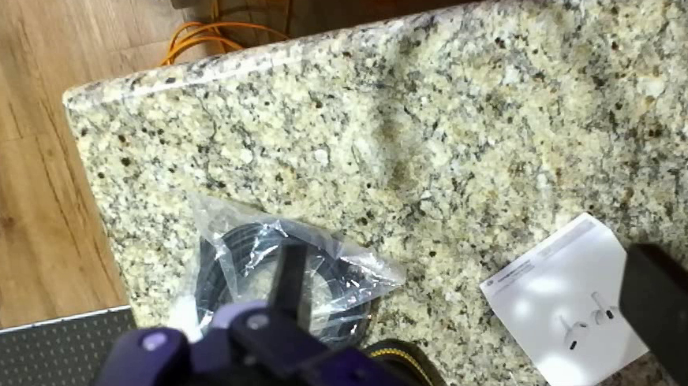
Give the pixel coordinates of the beige-black speckled granite counter.
Answer:
(454, 139)
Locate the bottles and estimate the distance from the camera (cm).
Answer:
Not in the image.
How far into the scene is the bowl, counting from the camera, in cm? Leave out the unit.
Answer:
Not visible.
Find the white printed cardboard box and give the pixel.
Answer:
(540, 297)
